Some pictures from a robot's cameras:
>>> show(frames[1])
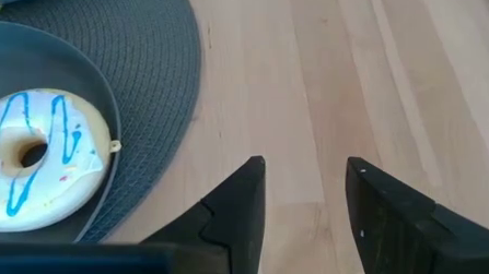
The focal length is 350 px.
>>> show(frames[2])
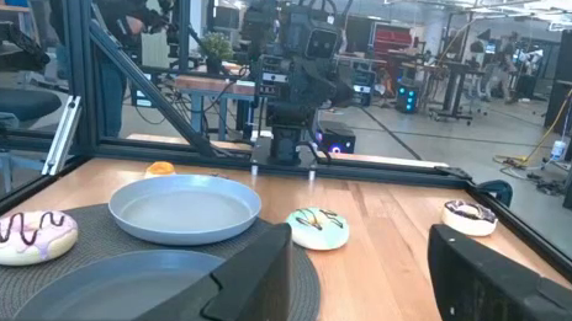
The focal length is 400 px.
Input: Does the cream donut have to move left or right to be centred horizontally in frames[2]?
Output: right
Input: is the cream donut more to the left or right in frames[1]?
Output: left
